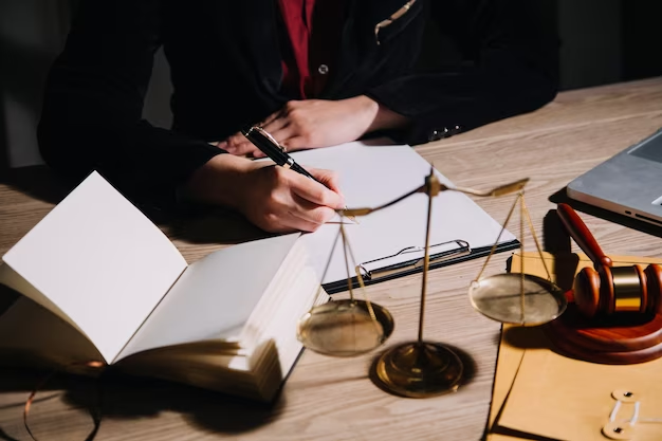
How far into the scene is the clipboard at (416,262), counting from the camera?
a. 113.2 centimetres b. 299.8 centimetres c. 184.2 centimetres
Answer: a
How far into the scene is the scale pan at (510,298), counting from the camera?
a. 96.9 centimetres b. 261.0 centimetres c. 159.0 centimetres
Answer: a
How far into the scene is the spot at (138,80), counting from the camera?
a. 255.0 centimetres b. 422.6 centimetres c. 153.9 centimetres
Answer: c
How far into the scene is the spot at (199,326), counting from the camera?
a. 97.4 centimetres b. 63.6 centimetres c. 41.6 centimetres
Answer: a
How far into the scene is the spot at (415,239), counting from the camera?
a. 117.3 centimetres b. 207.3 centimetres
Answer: a
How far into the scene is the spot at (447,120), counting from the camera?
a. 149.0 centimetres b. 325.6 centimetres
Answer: a
